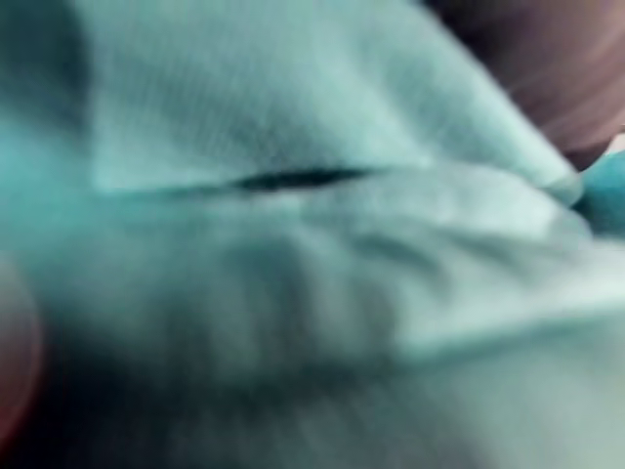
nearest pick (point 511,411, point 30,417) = point 30,417
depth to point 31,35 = 8.8 centimeters
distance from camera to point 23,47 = 8.3 centimeters
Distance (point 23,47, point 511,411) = 20.4 centimeters
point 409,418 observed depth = 10.9 centimeters
